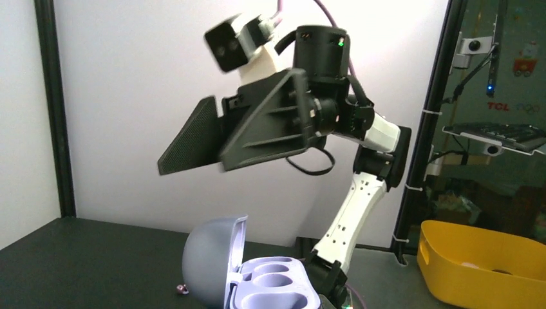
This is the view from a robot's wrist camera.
In three-dimensional space, how far apart are the spot at (126, 150) and the spot at (92, 226)? [metres] Answer in a sentence.
I'd say 0.240 m.
In three-dimensional space, how far apart are the spot at (464, 205) and the spot at (303, 185)? [metres] Answer in a sentence.
I'd say 2.612 m.
In three-dimensional space, how far apart are the spot at (97, 218) and the spot at (283, 191)? [metres] Answer in a sentence.
I'd say 0.590 m.
Which of the spot at (464, 205) and the spot at (303, 185) is the camera farther from? Answer in a sentence.
That would be the spot at (464, 205).
Who's closer to the camera, the spot at (459, 208) or the spot at (97, 218)? Tell me briefly.
The spot at (97, 218), I think.
